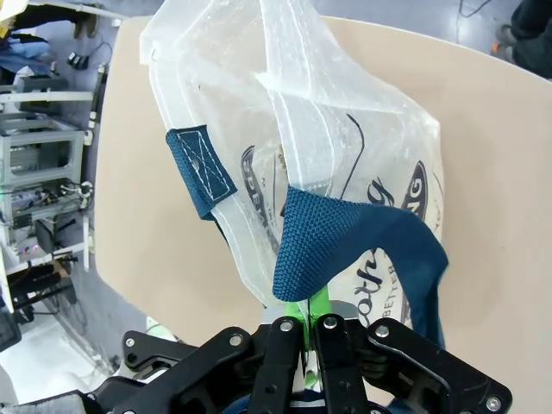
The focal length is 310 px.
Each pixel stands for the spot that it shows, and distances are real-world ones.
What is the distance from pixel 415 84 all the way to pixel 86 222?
2.412 m

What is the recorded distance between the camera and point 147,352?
0.499ft

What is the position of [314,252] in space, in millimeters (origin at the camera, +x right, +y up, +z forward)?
(14, -14, 114)

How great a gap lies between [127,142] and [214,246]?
268mm

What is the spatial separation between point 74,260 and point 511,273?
9.629ft

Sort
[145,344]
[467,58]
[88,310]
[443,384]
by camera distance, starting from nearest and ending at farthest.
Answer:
[443,384]
[145,344]
[467,58]
[88,310]

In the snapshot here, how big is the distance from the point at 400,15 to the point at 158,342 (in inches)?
50.23

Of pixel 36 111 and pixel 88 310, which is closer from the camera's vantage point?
pixel 36 111

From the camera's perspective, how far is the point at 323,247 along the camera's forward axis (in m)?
0.114

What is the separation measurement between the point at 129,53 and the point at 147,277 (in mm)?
447

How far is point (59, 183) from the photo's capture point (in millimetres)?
1891

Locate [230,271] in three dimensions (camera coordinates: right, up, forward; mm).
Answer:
(-73, -92, 487)

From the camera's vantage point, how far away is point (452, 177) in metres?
0.326

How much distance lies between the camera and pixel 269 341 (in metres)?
0.099

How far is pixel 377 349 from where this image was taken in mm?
94

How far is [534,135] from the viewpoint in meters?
0.270

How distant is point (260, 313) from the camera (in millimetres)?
476

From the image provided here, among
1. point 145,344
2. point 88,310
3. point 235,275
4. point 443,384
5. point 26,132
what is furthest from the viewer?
point 88,310

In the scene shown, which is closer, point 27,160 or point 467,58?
point 467,58

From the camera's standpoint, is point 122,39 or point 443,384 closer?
point 443,384

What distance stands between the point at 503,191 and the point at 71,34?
278.3 cm

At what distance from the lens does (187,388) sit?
0.268 feet

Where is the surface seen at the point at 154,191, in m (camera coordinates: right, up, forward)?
(-0.218, 0.040, 0.530)
